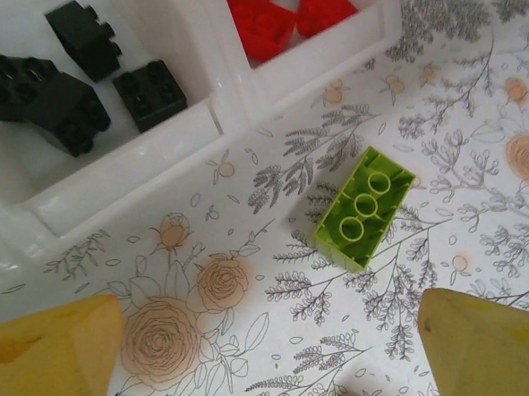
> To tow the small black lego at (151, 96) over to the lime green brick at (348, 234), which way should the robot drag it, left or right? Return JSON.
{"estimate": "right"}
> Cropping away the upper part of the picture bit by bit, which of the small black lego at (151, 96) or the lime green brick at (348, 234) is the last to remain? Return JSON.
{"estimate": "the lime green brick"}
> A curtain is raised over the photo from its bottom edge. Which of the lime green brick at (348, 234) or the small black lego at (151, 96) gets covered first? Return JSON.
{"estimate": "the lime green brick"}
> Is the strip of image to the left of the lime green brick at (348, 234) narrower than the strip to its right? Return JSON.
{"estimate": "no"}
